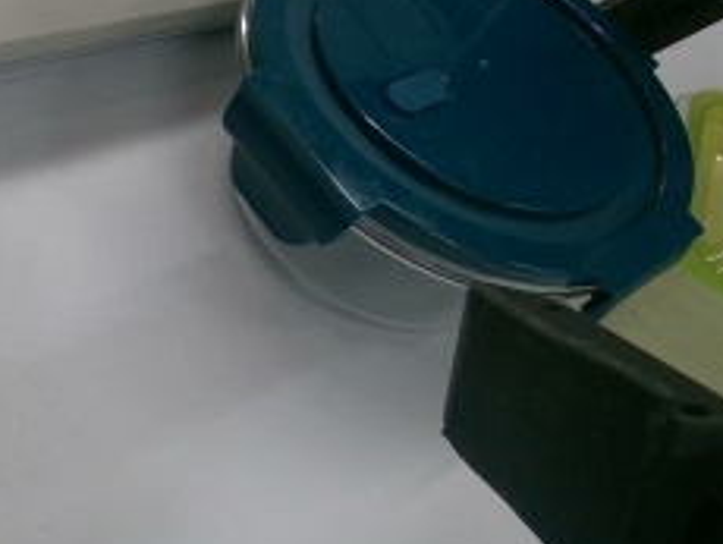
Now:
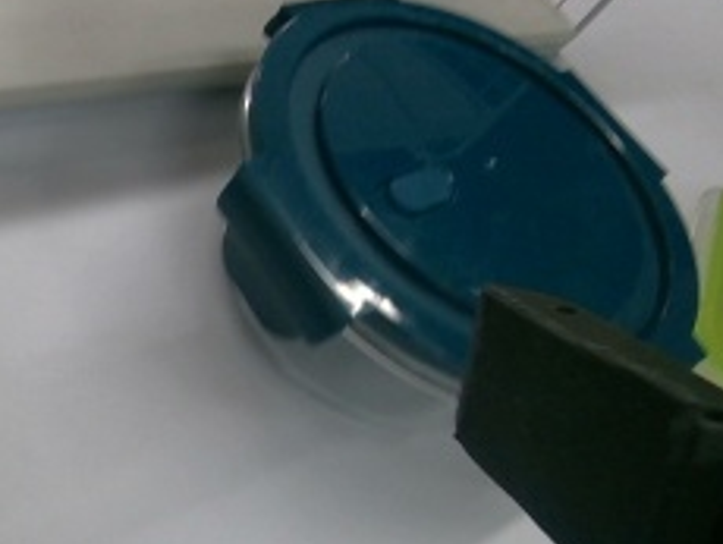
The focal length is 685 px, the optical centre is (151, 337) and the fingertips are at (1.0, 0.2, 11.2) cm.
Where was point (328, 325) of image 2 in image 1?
[336, 225]
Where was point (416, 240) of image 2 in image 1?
[416, 139]
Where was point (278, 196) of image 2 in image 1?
[280, 106]
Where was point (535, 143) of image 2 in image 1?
[524, 43]
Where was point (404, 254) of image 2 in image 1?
[405, 153]
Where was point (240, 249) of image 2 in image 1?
[248, 162]
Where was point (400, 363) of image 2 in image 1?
[408, 258]
